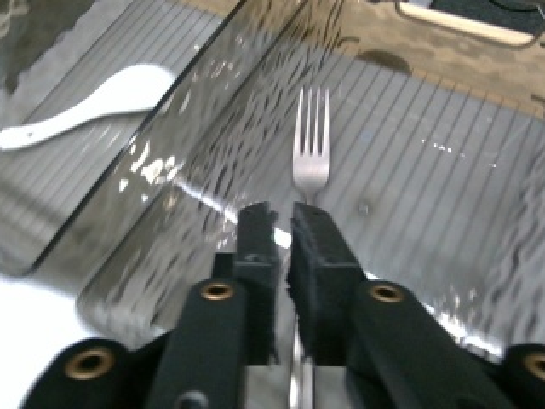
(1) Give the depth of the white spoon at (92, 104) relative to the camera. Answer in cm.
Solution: 27.0 centimeters
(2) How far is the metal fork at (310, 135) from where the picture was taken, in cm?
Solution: 24.7 centimeters
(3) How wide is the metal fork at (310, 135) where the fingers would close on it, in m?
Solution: 0.023 meters
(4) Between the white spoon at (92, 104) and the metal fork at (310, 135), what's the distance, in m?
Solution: 0.159 meters
